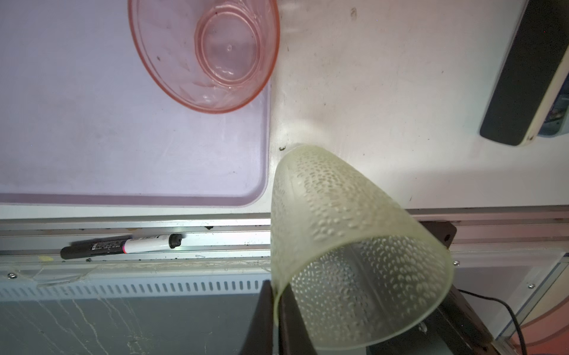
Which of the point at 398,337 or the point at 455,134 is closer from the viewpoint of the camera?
the point at 398,337

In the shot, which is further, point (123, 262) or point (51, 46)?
point (123, 262)

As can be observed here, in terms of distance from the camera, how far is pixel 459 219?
0.257m

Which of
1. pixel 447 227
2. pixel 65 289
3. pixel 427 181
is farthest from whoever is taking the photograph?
pixel 65 289

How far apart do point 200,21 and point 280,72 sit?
7.3cm

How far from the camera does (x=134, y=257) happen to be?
26.2cm

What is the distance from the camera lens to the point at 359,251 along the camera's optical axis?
0.138m

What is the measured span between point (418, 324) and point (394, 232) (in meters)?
0.100

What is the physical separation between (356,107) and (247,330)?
1.171 ft

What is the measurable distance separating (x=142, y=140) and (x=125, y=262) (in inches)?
6.59

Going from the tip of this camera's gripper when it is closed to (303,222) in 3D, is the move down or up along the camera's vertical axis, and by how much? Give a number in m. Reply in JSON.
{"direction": "up", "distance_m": 0.031}

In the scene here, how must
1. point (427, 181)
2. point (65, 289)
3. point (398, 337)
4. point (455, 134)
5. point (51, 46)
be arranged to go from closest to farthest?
point (398, 337) → point (51, 46) → point (455, 134) → point (427, 181) → point (65, 289)

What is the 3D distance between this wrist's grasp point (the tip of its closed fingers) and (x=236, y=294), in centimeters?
23.8

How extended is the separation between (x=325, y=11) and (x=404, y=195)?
0.203 metres

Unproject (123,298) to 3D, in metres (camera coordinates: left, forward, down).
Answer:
(0.218, 0.290, 0.165)

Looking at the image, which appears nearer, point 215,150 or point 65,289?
point 215,150

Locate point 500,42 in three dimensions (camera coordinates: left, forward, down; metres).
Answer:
(-0.201, 0.175, -0.112)

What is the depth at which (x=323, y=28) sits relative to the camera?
16.7 centimetres

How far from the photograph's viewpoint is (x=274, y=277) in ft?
0.289

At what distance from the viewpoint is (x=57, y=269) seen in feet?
0.864

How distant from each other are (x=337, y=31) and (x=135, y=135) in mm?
207

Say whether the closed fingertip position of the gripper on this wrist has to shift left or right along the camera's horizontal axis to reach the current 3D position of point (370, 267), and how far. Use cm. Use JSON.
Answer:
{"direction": "right", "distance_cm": 6.6}

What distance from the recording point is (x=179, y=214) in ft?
0.779

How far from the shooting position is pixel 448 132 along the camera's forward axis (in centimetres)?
20.7

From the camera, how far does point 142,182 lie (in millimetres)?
216

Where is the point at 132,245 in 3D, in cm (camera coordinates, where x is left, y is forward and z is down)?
(16.8, 23.8, 7.6)

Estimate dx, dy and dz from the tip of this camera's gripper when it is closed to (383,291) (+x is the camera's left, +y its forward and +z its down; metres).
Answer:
(-0.071, 0.031, 0.017)
